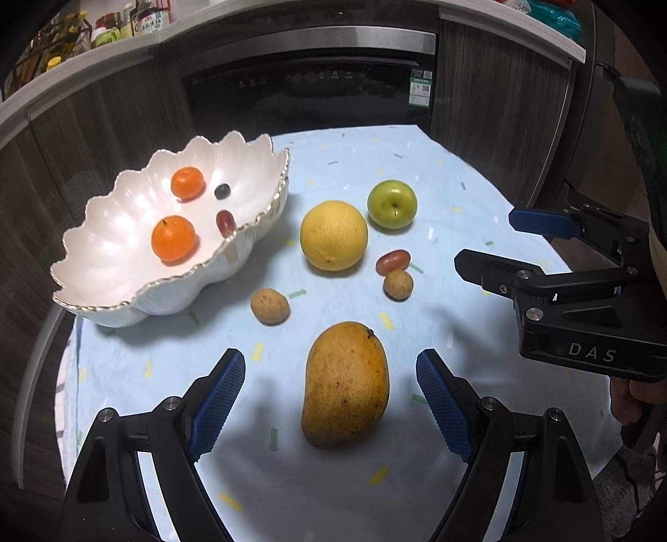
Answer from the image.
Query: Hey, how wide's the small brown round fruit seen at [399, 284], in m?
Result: 0.02 meters
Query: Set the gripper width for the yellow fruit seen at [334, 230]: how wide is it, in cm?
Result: 5 centimeters
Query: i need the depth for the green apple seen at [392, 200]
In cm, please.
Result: 22 centimeters
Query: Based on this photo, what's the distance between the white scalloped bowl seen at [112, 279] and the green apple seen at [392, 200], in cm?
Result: 30 centimeters
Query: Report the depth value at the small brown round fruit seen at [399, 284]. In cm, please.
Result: 18 centimeters
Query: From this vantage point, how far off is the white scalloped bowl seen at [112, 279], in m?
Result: 0.20 meters
